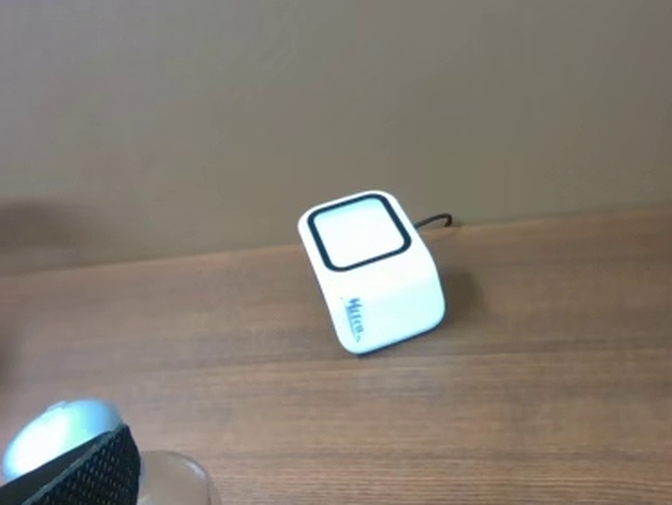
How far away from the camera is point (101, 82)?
67.4 cm

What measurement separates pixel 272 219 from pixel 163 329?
0.592ft

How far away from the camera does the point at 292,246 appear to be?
692 mm

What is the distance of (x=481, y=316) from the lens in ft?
1.50

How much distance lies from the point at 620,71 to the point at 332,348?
14.19 inches

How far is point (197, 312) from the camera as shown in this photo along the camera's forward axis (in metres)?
0.60

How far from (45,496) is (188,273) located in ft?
2.08

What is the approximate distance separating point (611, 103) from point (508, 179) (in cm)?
12.4

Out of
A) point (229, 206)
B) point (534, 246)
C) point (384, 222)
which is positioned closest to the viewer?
point (384, 222)

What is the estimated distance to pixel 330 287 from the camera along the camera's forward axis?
445 millimetres

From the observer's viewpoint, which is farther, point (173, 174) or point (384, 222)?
point (173, 174)

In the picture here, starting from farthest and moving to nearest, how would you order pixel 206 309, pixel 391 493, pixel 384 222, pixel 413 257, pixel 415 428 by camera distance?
pixel 206 309 → pixel 384 222 → pixel 413 257 → pixel 415 428 → pixel 391 493

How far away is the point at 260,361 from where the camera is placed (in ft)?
1.61

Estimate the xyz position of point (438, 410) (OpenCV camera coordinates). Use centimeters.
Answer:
(6.8, 10.3, 37.8)

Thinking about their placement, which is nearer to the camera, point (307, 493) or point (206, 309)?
point (307, 493)

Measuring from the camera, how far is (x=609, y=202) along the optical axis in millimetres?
565

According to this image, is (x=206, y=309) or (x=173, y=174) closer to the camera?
(x=206, y=309)

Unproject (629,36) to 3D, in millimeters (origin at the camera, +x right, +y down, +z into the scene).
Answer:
(263, -194, 490)

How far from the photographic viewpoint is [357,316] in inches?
17.57

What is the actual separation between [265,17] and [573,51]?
0.30 metres

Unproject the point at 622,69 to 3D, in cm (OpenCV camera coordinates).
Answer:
(26.3, -16.9, 50.3)

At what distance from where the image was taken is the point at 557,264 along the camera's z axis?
0.50 metres

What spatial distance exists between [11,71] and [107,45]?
0.428 ft
